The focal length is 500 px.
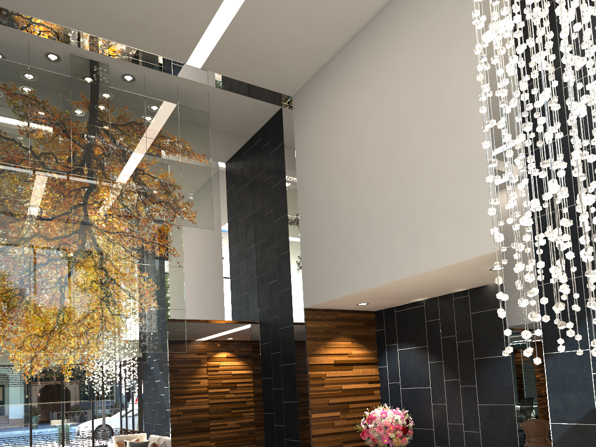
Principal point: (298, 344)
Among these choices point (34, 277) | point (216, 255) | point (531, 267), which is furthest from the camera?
point (216, 255)

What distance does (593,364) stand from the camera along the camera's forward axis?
3.73m

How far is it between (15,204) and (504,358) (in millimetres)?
5874

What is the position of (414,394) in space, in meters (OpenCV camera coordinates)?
(1.63, 0.71, 7.06)

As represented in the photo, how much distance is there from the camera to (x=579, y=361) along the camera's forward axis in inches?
150

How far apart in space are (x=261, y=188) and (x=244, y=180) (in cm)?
39

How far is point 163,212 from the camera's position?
660 centimetres

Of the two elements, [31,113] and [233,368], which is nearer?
[31,113]

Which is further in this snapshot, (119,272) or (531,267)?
(119,272)

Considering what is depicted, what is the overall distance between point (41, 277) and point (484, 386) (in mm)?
5355

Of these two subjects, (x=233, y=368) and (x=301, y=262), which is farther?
(x=233, y=368)

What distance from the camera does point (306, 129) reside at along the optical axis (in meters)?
7.04

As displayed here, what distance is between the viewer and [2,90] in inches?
225

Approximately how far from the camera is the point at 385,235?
223 inches

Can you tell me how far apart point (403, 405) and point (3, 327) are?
5.17m

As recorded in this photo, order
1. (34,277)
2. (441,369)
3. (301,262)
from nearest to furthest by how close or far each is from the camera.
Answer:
(34,277)
(441,369)
(301,262)

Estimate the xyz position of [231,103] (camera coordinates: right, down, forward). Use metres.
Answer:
(-0.98, -3.57, 7.45)

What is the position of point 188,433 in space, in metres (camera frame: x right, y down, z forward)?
(-2.28, 1.87, 10.43)

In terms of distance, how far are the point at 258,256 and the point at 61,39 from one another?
3.84 meters

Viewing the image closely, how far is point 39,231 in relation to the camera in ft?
19.0

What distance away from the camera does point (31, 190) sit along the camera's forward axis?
19.0 ft

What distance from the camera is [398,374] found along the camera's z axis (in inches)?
288

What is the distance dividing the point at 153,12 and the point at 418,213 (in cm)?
372
